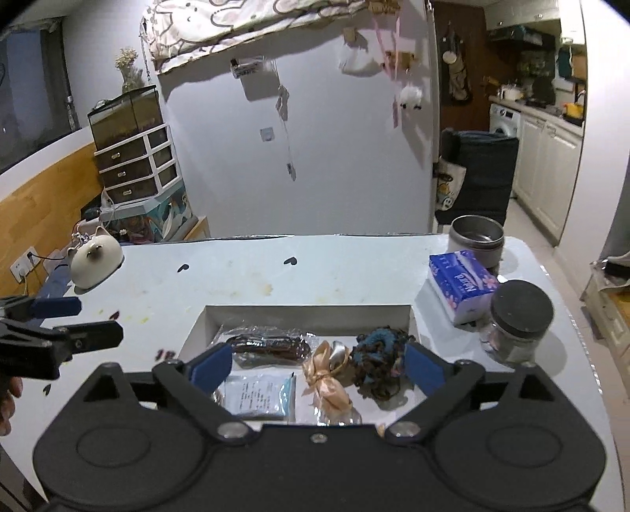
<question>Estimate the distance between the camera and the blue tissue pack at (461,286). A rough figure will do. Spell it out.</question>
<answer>Sixteen inches.</answer>
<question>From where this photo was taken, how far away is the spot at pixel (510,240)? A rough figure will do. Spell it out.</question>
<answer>Twenty-two inches.</answer>
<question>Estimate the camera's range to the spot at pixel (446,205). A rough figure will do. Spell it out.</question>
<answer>Forty-eight inches.</answer>
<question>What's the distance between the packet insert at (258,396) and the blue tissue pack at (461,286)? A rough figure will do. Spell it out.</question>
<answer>Thirteen inches.</answer>
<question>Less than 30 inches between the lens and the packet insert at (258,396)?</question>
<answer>Yep.</answer>
